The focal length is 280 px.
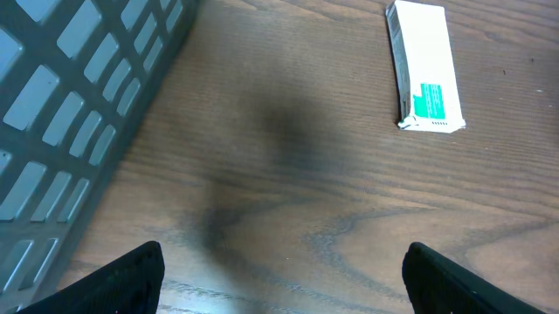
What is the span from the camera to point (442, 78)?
0.799ft

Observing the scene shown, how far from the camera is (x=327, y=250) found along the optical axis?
0.219m

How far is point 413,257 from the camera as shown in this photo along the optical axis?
0.089m

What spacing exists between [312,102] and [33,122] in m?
0.191

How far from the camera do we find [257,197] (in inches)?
8.81

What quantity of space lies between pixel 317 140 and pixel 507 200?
17.6 cm

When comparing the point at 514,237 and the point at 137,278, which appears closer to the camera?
the point at 137,278

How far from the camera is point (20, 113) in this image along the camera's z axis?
0.358 ft

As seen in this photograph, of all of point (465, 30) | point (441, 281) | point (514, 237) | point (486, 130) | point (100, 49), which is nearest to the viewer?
point (441, 281)

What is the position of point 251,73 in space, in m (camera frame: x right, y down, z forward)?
(-0.027, -0.075, 0.253)

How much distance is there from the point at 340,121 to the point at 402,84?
6.7 cm

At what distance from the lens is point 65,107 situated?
0.131 meters

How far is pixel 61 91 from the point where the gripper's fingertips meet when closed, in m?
0.120

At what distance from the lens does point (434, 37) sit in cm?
25.6

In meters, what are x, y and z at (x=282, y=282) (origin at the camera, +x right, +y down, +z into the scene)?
(0.001, 0.092, 0.210)

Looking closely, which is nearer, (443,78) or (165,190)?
(165,190)

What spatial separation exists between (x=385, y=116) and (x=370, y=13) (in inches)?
4.51

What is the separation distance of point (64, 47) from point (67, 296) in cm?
10.6

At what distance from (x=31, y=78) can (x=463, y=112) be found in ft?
1.019

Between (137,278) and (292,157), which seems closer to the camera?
(137,278)

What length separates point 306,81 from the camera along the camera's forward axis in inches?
10.11

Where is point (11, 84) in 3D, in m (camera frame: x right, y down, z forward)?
(-0.097, -0.026, 0.101)

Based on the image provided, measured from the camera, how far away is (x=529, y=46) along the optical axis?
0.970 ft

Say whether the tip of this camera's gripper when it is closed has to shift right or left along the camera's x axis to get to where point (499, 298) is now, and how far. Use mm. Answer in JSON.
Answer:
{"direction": "right", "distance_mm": 47}

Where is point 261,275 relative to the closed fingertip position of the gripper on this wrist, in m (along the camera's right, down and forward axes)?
(-0.014, 0.053, 0.114)

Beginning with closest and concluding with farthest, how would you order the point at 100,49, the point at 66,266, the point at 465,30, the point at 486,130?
1. the point at 100,49
2. the point at 66,266
3. the point at 486,130
4. the point at 465,30

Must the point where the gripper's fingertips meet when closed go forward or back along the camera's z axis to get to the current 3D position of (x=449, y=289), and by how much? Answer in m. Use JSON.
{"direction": "back", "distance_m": 0.025}
